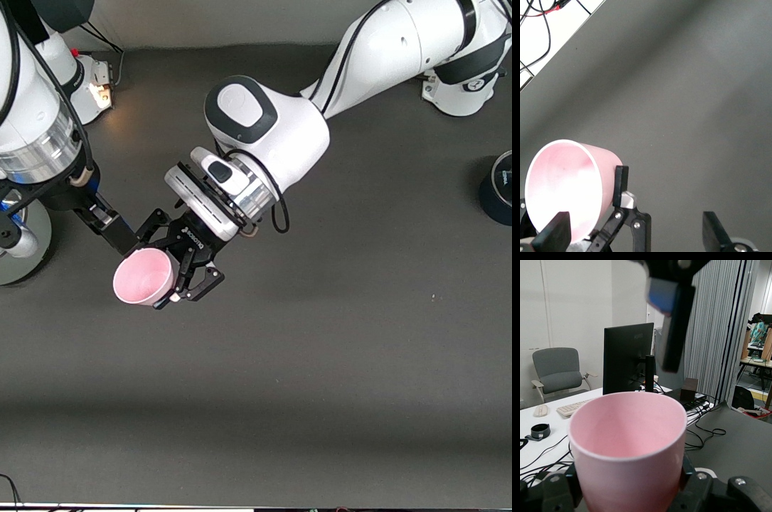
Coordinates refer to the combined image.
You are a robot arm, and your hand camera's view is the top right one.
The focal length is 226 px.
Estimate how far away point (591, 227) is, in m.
0.181
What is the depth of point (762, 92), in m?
0.574
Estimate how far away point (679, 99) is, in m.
0.598
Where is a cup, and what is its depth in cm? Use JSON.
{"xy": [567, 185], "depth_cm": 22.8}
